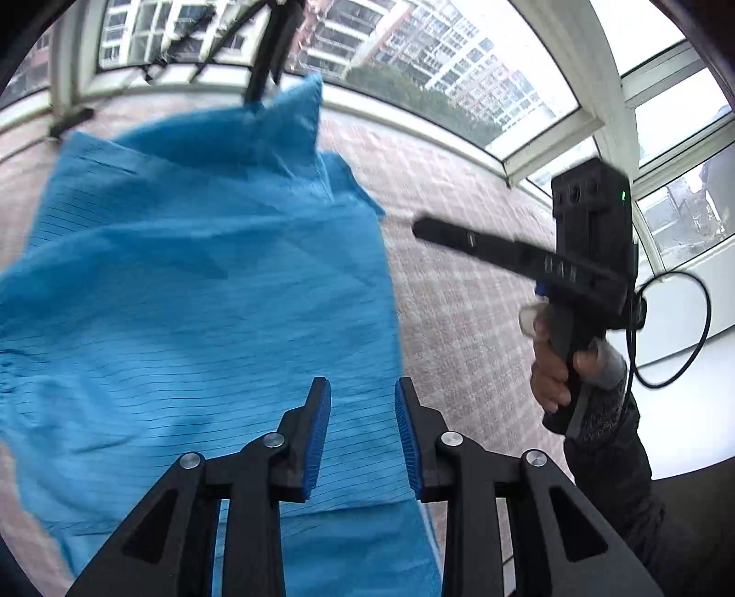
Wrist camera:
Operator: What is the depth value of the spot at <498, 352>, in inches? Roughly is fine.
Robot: About 13 in
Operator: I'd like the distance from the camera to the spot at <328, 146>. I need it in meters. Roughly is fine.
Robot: About 0.28 m
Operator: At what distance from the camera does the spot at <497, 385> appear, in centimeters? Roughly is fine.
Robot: About 30 cm
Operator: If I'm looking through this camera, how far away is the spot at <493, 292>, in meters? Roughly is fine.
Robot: About 0.36 m
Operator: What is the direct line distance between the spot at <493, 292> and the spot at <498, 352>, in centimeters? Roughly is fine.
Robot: About 9 cm
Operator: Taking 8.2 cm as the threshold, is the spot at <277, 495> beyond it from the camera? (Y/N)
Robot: N
